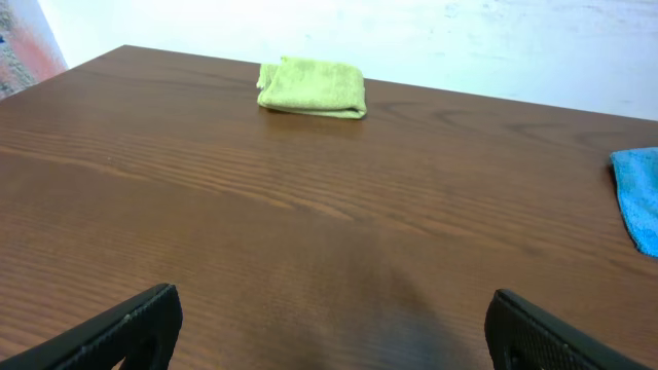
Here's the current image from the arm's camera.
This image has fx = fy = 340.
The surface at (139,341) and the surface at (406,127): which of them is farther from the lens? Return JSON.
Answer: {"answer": "surface at (406,127)"}
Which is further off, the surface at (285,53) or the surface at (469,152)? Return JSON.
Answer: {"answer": "surface at (285,53)"}
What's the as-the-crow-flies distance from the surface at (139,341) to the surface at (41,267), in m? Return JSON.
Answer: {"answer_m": 0.266}
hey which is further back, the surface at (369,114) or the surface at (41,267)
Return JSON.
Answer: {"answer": "surface at (369,114)"}
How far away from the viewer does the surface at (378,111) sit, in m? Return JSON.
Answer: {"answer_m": 0.499}
